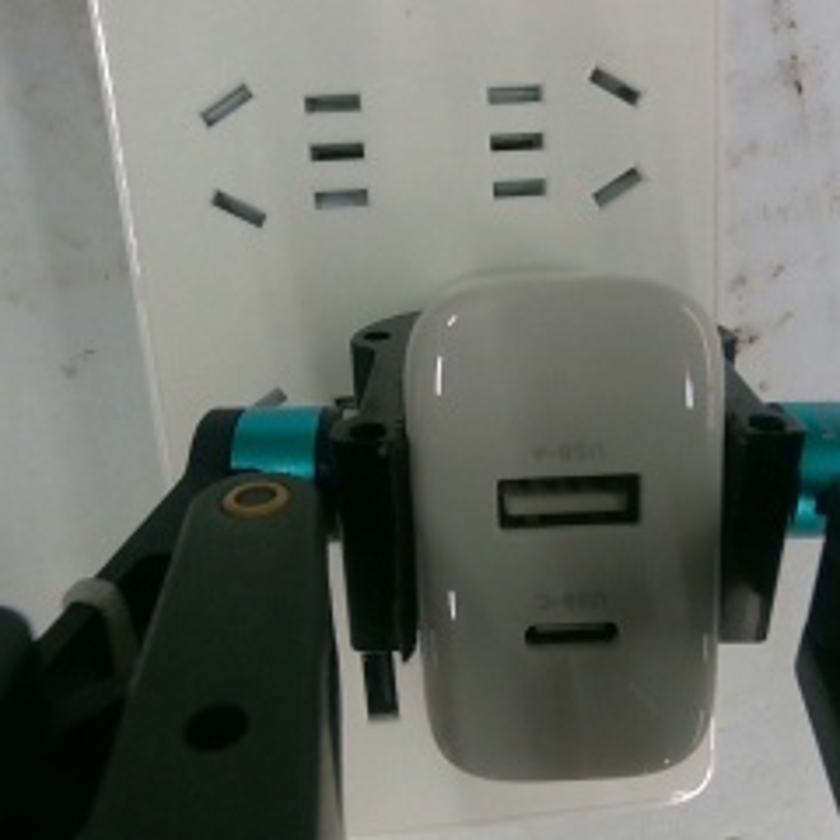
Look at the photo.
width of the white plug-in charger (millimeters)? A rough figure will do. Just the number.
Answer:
33
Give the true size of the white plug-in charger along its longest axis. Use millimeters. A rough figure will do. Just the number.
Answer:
59
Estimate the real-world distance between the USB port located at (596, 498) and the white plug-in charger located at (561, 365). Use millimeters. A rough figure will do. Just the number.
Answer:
15
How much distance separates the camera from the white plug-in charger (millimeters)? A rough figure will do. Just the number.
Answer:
81
